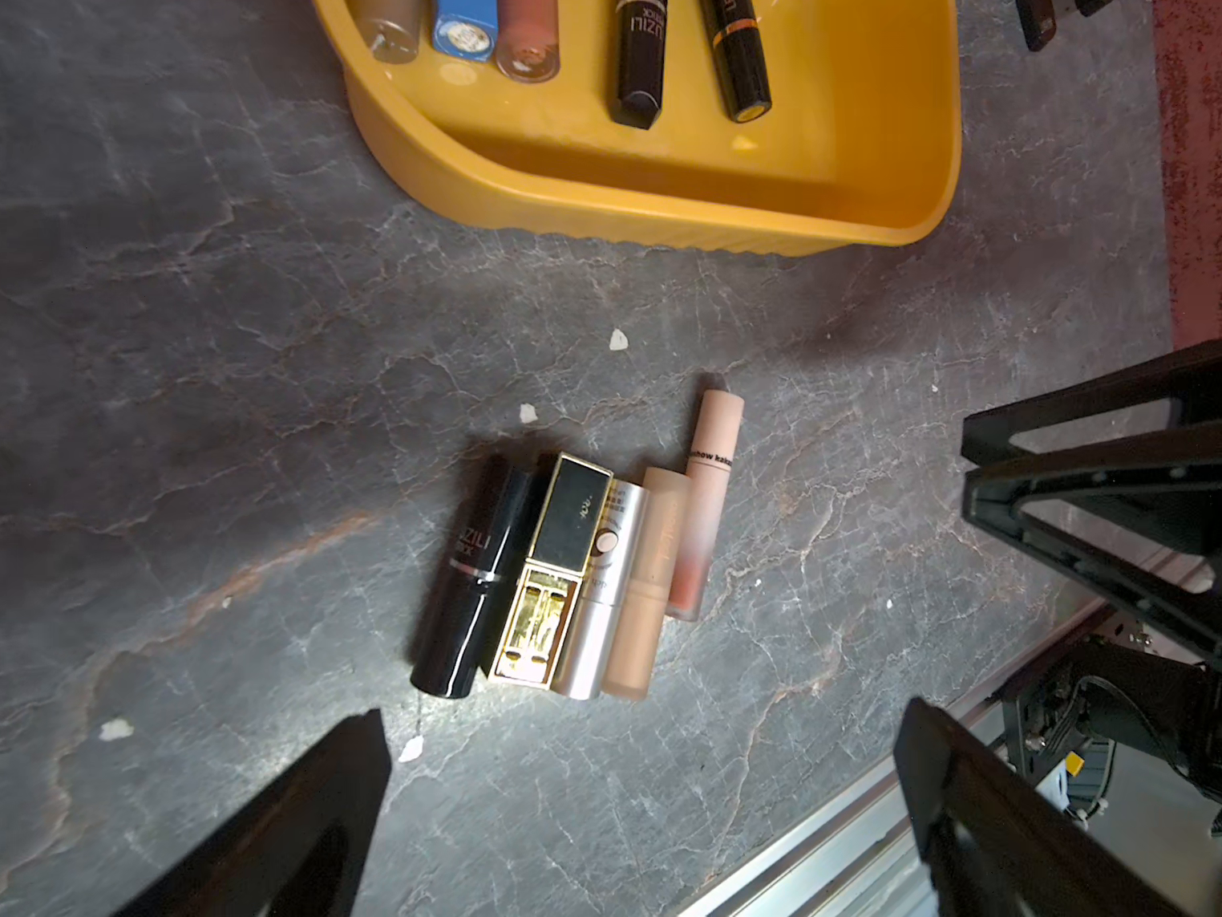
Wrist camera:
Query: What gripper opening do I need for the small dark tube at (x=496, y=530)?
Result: Best guess: 2.4 centimetres.
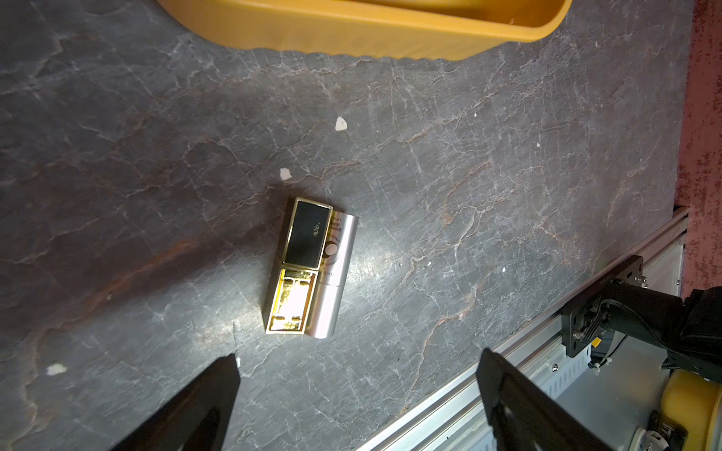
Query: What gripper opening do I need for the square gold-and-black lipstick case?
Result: Best guess: 2.6 centimetres.
